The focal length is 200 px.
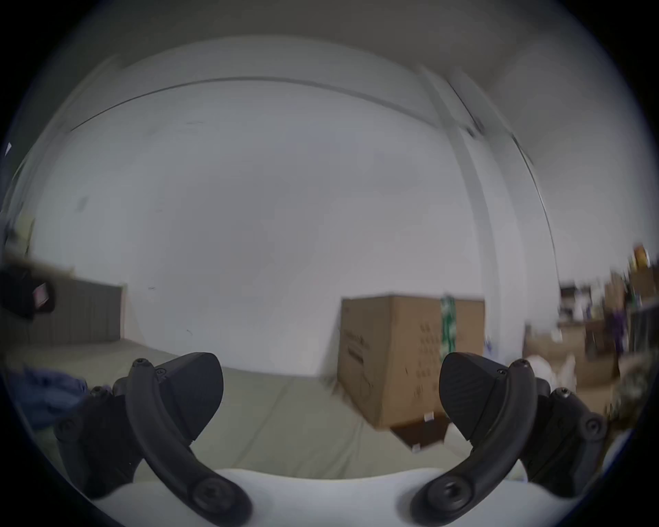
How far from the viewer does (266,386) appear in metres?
0.832

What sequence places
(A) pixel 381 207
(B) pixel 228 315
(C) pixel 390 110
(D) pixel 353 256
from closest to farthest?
(B) pixel 228 315 → (D) pixel 353 256 → (A) pixel 381 207 → (C) pixel 390 110

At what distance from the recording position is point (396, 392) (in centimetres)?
55.7

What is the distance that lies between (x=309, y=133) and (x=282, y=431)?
1.925 meters

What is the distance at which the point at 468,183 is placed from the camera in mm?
1872

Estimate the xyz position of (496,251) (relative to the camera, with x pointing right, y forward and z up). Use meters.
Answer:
(1.774, 1.575, 0.129)

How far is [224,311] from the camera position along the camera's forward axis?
1.021 m

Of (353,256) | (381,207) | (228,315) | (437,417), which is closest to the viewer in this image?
(437,417)

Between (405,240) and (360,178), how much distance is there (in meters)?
0.610

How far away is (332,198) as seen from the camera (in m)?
1.346

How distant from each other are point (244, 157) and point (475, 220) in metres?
2.424

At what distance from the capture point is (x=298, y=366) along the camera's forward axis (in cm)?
106.0

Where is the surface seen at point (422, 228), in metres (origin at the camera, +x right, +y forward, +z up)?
(0.793, 1.519, 0.302)

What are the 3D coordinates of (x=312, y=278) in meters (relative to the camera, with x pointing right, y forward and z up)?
(-0.107, 1.199, -0.090)

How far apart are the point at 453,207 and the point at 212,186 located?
86.06 inches

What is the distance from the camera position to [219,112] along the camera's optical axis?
1260 mm

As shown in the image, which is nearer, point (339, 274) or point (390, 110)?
point (339, 274)

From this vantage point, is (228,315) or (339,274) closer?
(228,315)

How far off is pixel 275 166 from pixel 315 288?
36.68 inches

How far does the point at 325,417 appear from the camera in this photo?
63.3cm

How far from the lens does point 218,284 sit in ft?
3.417

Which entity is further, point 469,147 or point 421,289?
point 469,147

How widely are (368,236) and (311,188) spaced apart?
53.3 centimetres
